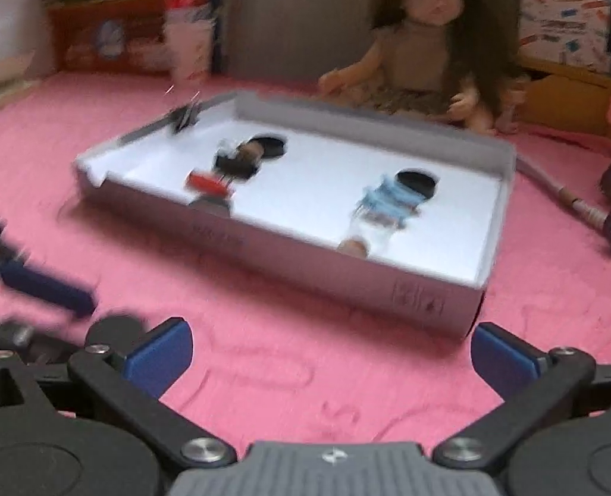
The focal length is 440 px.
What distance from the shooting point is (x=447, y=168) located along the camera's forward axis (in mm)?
386

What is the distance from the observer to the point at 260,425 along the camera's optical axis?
17.9 centimetres

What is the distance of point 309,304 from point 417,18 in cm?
36.4

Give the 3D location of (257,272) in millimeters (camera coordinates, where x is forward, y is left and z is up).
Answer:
(262, 29, -14)

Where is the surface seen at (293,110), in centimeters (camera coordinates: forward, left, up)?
(45.2, 1.4, 14.5)

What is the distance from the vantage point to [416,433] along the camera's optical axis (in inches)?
6.88

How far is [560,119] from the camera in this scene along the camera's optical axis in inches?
18.92

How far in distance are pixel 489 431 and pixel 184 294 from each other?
0.209 m

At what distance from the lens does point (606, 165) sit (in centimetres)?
41.7

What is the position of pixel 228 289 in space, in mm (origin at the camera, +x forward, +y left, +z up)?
(250, 44, -24)

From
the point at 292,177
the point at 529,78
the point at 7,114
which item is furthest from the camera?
the point at 7,114

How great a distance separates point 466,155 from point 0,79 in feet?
2.517

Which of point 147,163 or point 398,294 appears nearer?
point 398,294

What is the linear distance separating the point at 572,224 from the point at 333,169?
0.684ft

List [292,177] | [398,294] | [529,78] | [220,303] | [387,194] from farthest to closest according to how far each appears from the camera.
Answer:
[529,78], [292,177], [387,194], [220,303], [398,294]

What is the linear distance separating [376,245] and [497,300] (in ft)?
0.281

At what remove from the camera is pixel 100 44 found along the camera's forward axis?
2.368ft

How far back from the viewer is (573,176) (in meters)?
0.390

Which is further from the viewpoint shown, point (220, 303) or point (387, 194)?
point (387, 194)

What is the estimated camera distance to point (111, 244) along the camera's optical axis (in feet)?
0.925

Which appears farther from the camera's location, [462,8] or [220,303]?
[462,8]

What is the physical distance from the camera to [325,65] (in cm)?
58.9

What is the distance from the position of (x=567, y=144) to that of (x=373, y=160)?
0.271 meters
